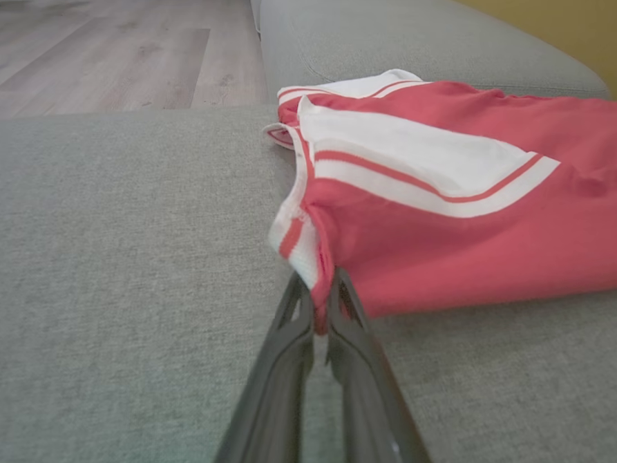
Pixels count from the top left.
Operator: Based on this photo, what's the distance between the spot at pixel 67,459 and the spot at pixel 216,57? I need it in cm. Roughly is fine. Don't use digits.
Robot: One hundred seventy-four centimetres.
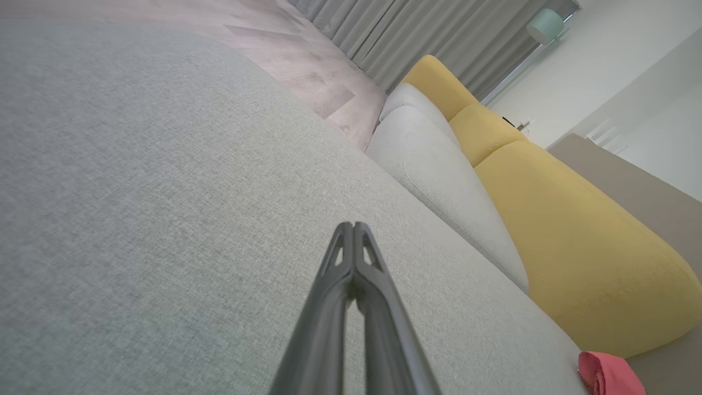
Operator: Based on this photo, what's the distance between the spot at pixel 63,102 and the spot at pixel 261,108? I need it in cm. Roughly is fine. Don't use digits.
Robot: Seventeen centimetres.
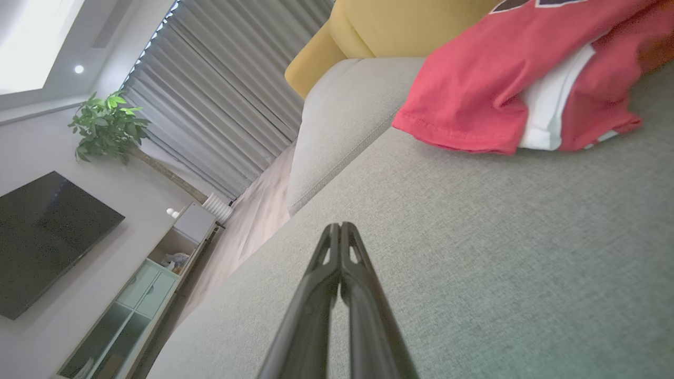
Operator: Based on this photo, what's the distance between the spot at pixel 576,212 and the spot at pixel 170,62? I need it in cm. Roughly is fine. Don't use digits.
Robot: Four hundred ten centimetres.
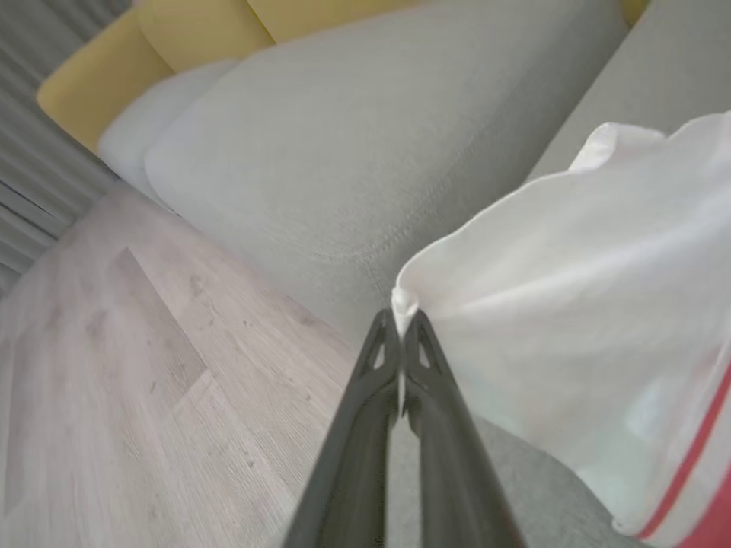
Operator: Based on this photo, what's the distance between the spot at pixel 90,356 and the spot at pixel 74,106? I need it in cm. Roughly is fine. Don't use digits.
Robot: One hundred thirty-nine centimetres.
